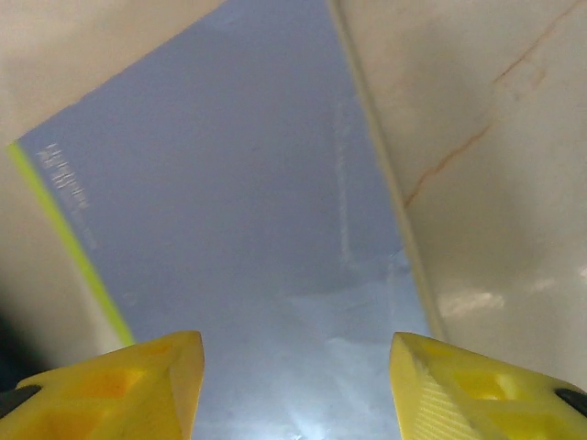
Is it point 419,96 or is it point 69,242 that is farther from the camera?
point 69,242

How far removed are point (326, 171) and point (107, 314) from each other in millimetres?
140

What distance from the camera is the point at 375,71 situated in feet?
0.30

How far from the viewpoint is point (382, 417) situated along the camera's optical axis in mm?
136

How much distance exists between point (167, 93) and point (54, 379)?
0.289 feet

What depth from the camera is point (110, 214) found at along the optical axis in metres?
0.15

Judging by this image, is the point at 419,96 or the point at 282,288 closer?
the point at 419,96

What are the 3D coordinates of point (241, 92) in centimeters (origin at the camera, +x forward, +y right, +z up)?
(10.8, -1.5, 3.8)

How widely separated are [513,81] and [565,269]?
0.05 m

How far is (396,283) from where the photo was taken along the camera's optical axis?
0.372ft

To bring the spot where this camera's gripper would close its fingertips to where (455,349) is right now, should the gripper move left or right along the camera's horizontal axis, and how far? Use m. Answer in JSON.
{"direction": "right", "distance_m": 0.035}

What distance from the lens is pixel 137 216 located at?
0.477 ft

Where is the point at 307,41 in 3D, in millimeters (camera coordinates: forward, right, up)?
(95, 4, 47)

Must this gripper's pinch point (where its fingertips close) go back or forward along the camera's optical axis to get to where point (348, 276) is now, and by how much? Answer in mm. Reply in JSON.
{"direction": "forward", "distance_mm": 25}

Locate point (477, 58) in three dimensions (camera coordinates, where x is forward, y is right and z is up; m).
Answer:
(0.084, 0.043, 0.038)

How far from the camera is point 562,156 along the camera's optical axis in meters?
0.08

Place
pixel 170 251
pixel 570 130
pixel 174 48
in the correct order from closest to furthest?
pixel 570 130 < pixel 174 48 < pixel 170 251

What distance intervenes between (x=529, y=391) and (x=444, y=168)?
5.5 centimetres

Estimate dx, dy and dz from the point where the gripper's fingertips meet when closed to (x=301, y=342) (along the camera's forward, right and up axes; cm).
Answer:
(4.4, 0.2, -1.3)

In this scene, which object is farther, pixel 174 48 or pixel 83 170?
pixel 83 170

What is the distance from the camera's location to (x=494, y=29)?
8.0 cm

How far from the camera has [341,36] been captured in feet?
0.30

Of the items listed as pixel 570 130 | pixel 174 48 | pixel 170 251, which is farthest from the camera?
pixel 170 251

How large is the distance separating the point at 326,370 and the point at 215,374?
0.185ft

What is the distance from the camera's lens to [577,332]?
9.8cm

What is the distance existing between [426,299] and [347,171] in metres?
0.05

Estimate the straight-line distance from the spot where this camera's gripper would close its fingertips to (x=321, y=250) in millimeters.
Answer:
35
